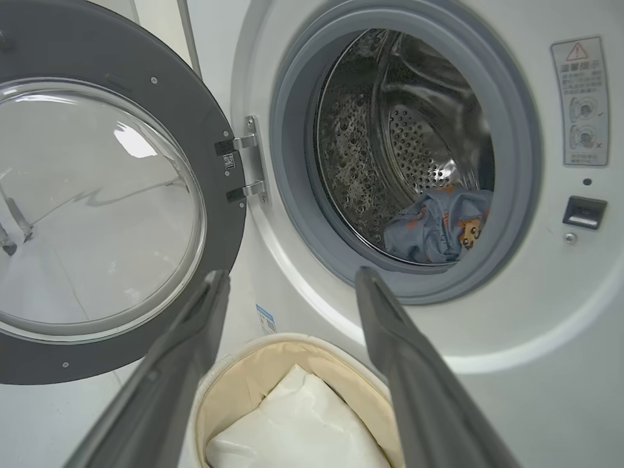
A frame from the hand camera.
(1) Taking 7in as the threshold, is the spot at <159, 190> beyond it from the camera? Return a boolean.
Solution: true
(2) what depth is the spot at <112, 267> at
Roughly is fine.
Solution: 16in
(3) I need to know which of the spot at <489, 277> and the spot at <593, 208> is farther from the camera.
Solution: the spot at <489, 277>
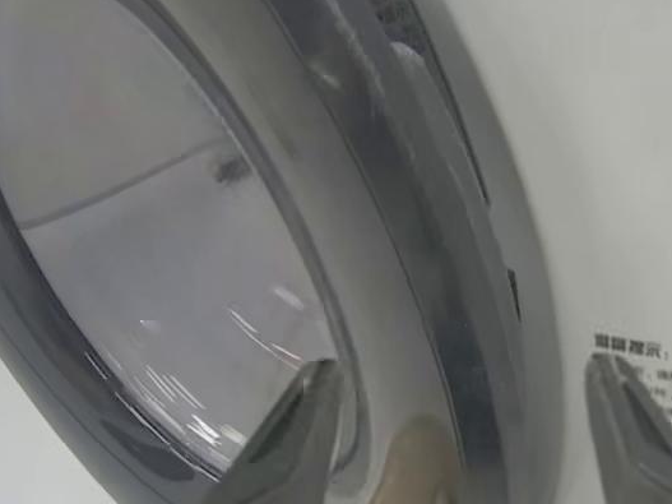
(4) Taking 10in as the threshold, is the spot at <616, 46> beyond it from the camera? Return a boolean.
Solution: false
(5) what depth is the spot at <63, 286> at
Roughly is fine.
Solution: 19in
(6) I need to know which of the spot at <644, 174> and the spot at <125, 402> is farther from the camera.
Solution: the spot at <125, 402>
